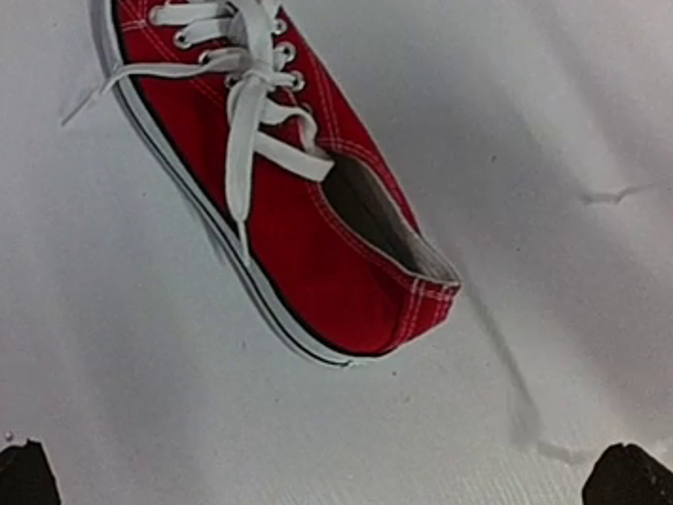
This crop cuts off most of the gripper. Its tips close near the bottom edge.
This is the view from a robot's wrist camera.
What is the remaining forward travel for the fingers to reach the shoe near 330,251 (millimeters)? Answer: 152 millimeters
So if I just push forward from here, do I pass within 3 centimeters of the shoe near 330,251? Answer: no
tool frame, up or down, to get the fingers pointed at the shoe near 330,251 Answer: down
